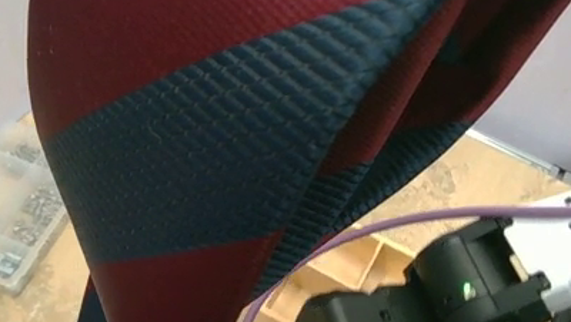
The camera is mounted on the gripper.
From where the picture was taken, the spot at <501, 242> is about 44.4 cm away.
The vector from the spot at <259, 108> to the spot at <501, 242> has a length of 40.8 cm.
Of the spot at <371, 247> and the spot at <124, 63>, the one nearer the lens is the spot at <124, 63>.
